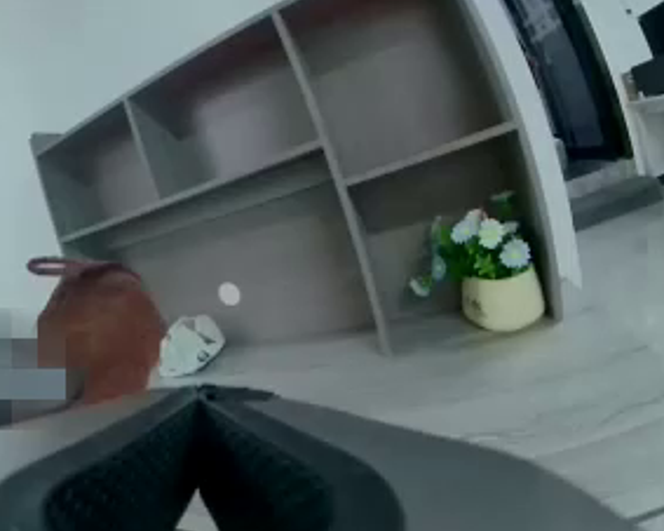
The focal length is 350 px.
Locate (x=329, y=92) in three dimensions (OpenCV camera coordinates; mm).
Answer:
(10, -304, 600)

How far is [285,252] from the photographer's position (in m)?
0.70

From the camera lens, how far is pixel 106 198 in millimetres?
726

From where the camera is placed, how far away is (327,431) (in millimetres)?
91

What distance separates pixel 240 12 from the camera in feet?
1.88

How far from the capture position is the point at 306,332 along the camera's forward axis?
29.38 inches

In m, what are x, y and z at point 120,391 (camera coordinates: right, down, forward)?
(-0.114, 0.077, 0.175)

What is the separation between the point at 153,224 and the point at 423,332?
593 mm

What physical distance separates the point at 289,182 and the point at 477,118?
34.4 centimetres

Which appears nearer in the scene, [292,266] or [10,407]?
[10,407]

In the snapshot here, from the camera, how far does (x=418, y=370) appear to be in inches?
20.96

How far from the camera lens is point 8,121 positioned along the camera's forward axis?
72.3 centimetres

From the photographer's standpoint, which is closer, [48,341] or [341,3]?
[48,341]

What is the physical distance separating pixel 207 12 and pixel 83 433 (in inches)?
30.58

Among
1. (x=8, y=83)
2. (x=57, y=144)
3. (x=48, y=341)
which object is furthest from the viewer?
(x=8, y=83)

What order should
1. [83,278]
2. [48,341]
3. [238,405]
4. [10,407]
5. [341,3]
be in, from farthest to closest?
[341,3] → [83,278] → [48,341] → [10,407] → [238,405]

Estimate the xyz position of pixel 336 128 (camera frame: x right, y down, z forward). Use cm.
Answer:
(1.7, -24.1, 61.7)

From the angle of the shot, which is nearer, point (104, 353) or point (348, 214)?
point (104, 353)

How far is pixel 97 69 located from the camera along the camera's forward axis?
64.3 cm

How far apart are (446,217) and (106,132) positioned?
71.6cm

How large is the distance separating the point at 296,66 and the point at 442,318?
1.590ft

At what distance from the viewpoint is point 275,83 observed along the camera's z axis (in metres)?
0.60

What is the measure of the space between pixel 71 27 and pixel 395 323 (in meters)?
1.06
